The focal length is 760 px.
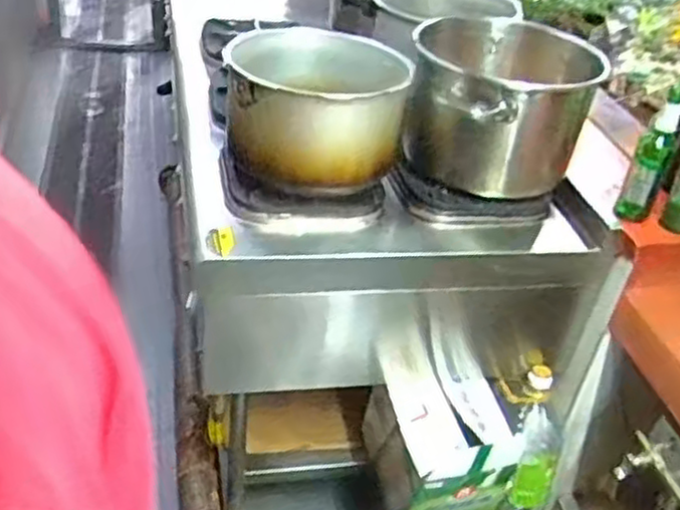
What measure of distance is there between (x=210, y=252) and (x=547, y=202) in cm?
72.6

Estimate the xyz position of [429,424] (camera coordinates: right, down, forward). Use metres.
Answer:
(0.174, 0.330, 1.485)

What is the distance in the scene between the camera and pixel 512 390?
5.233 ft

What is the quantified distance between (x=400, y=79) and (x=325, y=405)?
2.677 feet

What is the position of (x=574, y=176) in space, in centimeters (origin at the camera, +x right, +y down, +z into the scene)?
(48.6, -16.4, 159.6)

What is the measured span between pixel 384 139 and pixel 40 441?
1.135 metres

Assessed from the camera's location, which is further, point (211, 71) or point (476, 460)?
point (211, 71)

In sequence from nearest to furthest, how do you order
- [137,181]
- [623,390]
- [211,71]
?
[623,390], [211,71], [137,181]

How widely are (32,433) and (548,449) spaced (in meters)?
1.465

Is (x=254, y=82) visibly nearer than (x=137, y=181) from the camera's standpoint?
Yes

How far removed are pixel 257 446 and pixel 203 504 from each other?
22.6 centimetres

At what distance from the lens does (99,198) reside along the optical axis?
2812 mm

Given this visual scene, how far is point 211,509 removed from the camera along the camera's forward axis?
1.596 meters

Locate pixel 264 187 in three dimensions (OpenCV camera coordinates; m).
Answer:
(-0.137, -0.123, 1.379)

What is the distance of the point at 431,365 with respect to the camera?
5.255 ft

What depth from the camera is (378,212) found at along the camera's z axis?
1.475m

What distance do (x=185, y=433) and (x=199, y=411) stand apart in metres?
0.077

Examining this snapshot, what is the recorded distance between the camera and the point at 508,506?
1622 mm

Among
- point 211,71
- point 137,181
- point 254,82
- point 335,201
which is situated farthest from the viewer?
point 137,181

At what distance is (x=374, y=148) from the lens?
4.465 feet

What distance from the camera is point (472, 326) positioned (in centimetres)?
165.1

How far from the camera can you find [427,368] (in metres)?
1.597

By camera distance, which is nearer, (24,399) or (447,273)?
(24,399)
